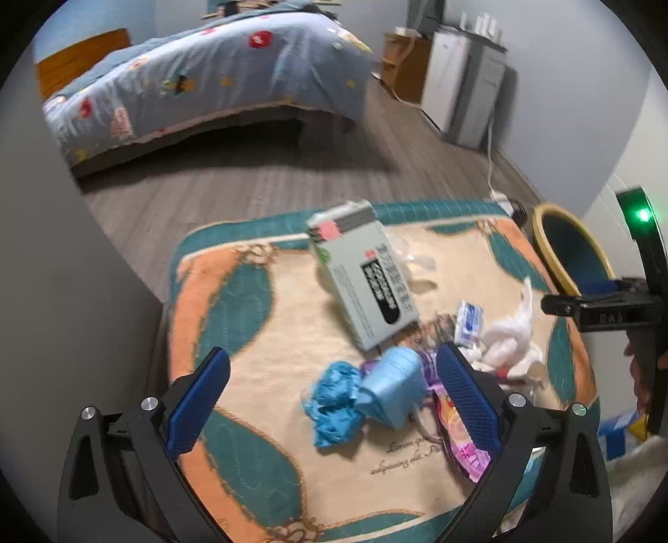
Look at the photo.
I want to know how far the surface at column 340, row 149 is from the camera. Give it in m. Around 0.903 m.
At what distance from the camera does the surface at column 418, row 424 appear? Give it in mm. 197 mm.
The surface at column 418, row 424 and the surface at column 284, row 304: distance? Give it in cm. The distance is about 18.0 cm.
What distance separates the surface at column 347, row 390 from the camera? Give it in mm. 190 mm or so.
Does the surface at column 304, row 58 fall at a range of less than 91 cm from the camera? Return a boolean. True
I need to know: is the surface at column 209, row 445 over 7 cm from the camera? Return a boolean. True
